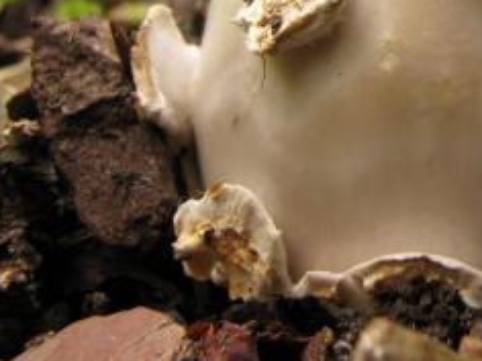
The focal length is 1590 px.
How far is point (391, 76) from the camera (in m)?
0.170
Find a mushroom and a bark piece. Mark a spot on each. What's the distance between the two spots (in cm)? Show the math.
Mushroom: pixel (434, 19), depth ≈ 17.2 cm
Bark piece: pixel (101, 133), depth ≈ 18.6 cm
Offset across the image ≈ 4.2 cm
Depth offset = 18.6 - 17.2 = 1.4 cm
Straight-line distance = √(offset across the image² + depth offset²) = √(4.2² + 1.4²) = 4.4 cm
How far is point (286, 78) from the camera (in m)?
0.175
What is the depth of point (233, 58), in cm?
18.1
